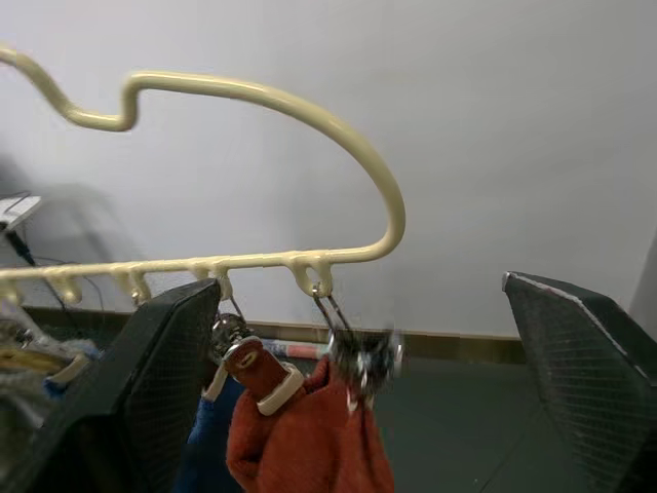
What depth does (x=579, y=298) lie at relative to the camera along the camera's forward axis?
3.07 inches

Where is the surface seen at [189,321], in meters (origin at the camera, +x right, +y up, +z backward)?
(-0.029, -0.017, -0.084)

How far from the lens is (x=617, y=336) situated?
6.8cm

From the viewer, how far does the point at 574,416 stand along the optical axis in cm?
7.6

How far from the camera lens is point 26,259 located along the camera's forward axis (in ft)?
2.900

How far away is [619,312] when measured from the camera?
0.074 metres

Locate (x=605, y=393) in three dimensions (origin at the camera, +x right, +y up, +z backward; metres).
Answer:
(0.048, -0.026, -0.069)

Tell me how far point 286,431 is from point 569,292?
0.112 m

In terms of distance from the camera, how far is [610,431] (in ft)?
0.222

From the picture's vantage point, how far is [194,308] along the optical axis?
88 mm

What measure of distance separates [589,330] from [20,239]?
1.086m

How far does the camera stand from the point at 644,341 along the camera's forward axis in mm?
68

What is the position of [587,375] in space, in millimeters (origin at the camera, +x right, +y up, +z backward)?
(48, -25, -73)

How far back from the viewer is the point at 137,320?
7.7cm
